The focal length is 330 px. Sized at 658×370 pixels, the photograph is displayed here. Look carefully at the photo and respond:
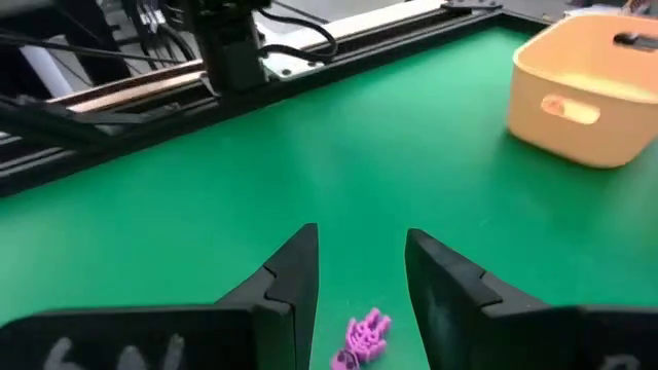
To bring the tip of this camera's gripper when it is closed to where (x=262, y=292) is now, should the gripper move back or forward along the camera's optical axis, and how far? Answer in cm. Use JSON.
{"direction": "back", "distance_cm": 4.5}

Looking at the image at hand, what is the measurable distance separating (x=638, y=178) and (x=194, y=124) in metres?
0.354

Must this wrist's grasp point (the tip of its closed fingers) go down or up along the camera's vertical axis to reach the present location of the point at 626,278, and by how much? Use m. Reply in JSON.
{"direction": "down", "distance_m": 0.031}

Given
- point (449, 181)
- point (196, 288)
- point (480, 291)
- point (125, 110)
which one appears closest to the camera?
point (480, 291)

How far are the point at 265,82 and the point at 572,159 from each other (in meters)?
0.271

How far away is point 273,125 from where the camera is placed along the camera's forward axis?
1.016 feet

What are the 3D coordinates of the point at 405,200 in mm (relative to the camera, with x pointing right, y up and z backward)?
(52, -10, -230)

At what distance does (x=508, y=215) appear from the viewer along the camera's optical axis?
215mm

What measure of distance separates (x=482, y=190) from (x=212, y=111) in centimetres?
24.3

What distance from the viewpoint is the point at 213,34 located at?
28.5cm

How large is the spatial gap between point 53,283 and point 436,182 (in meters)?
0.254

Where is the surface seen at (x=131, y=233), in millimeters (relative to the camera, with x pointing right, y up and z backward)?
(-135, -33, -224)

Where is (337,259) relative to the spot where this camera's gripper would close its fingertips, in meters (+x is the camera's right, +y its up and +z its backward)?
(-0.006, -0.025, -0.089)

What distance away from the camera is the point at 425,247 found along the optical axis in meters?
0.088

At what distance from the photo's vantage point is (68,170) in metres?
0.273

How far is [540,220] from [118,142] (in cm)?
32.8

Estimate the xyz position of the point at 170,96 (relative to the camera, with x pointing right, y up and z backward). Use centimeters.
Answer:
(-16.0, 8.9, -33.1)

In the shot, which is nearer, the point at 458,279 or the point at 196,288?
the point at 458,279

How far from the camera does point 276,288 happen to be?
0.066 metres

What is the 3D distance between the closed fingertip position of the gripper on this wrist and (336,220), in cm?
11.2

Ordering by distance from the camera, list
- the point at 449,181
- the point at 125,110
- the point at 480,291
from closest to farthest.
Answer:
1. the point at 480,291
2. the point at 449,181
3. the point at 125,110

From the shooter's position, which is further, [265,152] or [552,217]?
[265,152]

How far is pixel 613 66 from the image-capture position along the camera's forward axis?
1.007 feet

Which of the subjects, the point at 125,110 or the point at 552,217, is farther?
the point at 125,110

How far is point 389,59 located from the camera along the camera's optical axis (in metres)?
0.387

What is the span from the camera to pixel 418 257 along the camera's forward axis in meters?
0.089

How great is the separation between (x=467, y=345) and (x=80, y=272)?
227mm
